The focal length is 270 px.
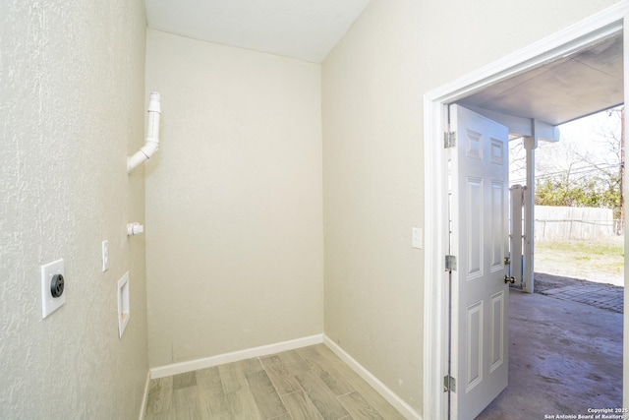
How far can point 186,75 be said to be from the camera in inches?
94.7

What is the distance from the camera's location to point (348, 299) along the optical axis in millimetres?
2514

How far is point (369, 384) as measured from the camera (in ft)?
7.16

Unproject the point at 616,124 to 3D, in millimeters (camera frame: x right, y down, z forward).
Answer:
(4784, -1353, 4324)

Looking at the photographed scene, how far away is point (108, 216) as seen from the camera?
1146 millimetres

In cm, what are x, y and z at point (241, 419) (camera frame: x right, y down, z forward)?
(-49, 141, 184)

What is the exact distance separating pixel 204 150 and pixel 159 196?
21.6 inches

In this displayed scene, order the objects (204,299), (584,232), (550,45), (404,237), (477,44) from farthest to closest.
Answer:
(584,232), (204,299), (404,237), (477,44), (550,45)

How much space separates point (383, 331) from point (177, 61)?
2.82m

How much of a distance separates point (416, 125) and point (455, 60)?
15.7 inches

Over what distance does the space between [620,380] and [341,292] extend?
8.13 ft

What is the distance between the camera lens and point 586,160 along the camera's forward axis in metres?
5.57

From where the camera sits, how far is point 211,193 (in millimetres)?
2504

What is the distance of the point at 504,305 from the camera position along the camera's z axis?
2.10 metres

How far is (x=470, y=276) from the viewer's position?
1.74 m

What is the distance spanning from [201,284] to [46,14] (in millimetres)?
2199

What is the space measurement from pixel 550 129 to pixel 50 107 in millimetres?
6230

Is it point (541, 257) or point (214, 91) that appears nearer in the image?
point (214, 91)

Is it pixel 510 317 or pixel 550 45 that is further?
pixel 510 317

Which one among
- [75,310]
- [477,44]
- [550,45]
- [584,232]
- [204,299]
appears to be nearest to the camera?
[75,310]

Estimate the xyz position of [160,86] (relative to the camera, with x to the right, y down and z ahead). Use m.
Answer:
(-1.31, -1.05, 2.33)

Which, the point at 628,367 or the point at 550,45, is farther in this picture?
the point at 550,45

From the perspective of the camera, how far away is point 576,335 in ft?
10.4
